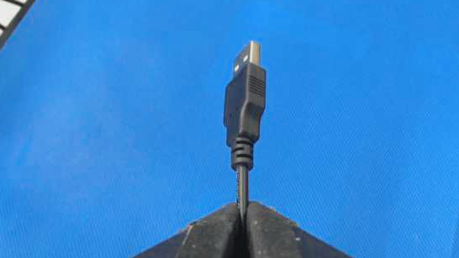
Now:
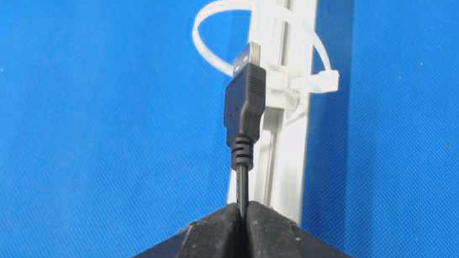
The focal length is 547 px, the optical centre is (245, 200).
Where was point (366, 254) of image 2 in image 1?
out of view
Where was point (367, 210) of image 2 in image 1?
out of view
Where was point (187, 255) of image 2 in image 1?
on the gripper
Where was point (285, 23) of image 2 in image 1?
out of view
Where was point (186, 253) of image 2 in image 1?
on the gripper
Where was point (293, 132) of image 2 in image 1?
out of view
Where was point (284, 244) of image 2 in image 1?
on the gripper
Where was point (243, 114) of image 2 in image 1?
moved
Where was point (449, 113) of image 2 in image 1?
out of view
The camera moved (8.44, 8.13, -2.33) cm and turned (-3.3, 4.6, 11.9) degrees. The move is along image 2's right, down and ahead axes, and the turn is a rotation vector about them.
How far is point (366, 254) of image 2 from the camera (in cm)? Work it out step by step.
Match in image 1: out of view, so can't triangulate
Estimated depth ≈ 23.4 cm
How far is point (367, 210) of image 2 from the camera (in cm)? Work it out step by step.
Match in image 1: out of view, so can't triangulate
Estimated depth ≈ 24.2 cm
